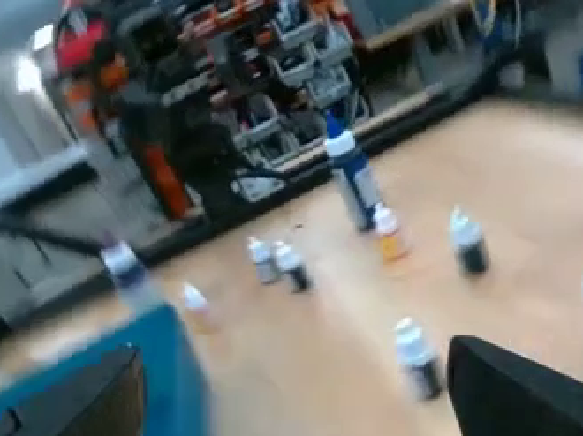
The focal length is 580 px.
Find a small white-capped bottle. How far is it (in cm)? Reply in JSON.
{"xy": [416, 352], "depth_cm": 31.6}
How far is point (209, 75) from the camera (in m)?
0.574
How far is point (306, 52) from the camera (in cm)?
217.5
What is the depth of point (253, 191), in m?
0.758
